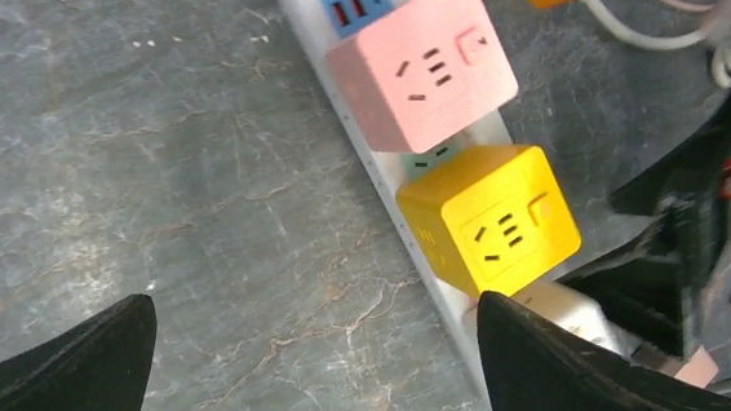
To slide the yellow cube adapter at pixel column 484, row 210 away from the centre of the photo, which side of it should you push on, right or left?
left
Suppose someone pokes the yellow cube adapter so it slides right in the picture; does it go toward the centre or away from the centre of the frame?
away from the centre
